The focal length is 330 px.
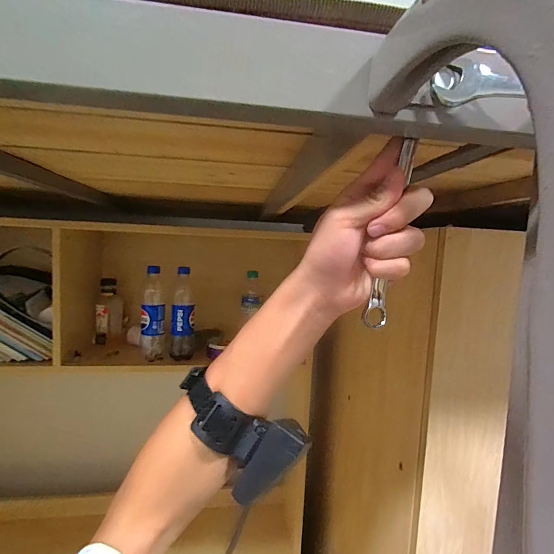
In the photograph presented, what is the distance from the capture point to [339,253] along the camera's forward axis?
0.812ft

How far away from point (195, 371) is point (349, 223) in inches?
6.74

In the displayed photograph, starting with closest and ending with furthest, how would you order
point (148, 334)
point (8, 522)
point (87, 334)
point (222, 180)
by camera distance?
point (222, 180) → point (148, 334) → point (87, 334) → point (8, 522)

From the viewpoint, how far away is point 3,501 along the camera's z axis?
3.455ft

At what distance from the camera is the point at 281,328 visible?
27.0 centimetres

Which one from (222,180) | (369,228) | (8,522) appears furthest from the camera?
(8,522)

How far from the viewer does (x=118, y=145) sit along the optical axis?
0.396 meters

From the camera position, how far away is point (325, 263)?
25.2cm

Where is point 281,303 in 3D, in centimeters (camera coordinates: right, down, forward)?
(0.4, 2.2, 27.4)

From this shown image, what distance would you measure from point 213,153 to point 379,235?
10.47 inches

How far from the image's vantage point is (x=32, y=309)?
835 millimetres

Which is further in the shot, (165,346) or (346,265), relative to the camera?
(165,346)

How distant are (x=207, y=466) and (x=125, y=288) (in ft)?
2.618

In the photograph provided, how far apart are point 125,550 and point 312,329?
0.208 metres

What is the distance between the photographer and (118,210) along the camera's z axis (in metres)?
1.111

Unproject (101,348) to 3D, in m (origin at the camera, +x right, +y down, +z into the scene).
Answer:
(-0.480, 0.197, 0.912)

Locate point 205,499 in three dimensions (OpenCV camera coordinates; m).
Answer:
(-0.058, 0.181, 0.272)

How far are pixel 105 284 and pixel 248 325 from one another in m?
0.784

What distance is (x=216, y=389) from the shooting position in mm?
271

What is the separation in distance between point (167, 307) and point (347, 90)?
2.400 feet

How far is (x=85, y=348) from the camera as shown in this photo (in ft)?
2.928

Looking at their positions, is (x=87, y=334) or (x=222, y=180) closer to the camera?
(x=222, y=180)

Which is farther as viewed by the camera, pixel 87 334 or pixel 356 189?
pixel 87 334
